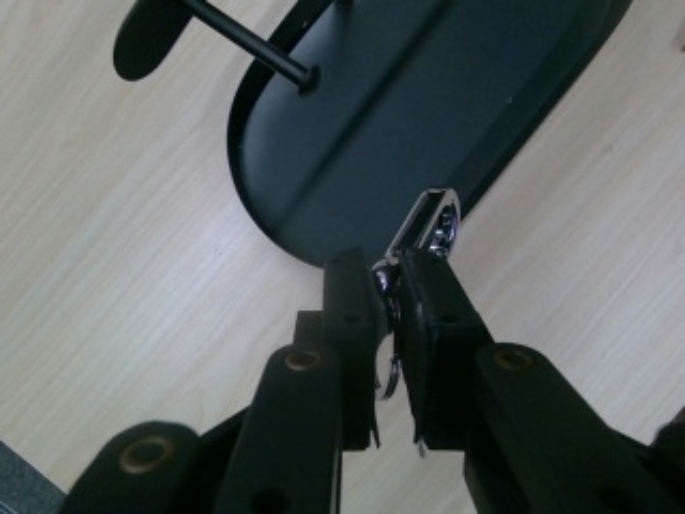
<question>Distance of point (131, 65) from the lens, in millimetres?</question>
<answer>I'd estimate 119mm.</answer>
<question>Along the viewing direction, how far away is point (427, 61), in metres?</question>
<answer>0.293m.</answer>
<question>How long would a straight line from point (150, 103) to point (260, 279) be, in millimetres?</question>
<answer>Roughly 133mm in a straight line.</answer>
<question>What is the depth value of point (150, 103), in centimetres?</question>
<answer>Roughly 29.6cm.</answer>
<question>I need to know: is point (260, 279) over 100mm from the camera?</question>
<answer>Yes.</answer>
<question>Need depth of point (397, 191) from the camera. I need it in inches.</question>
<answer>Around 11.7in.</answer>
